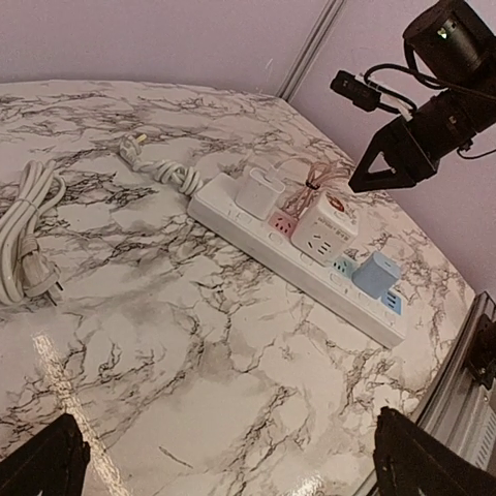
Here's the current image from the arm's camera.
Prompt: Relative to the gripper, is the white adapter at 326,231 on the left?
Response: No.

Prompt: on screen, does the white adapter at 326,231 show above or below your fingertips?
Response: Above.

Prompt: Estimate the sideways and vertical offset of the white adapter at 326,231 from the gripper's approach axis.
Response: 4.3 in right, then 1.8 in down.

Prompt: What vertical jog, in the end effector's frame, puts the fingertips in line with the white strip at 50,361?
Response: 3.2 in down.

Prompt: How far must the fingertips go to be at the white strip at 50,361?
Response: 7.6 in.

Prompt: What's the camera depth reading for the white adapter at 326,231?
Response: 14.7 in.

